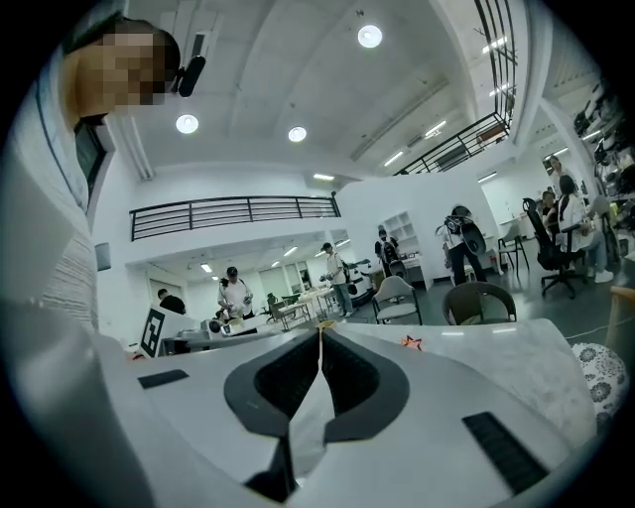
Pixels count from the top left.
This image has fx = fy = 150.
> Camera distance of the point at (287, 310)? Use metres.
3.335 metres.
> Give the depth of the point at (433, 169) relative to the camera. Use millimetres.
3570 millimetres.
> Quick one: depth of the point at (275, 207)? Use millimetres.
4199 millimetres.
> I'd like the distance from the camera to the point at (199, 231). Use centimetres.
295.4 centimetres.
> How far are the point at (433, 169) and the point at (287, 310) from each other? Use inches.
227.4 inches.
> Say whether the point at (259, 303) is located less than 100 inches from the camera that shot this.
No.
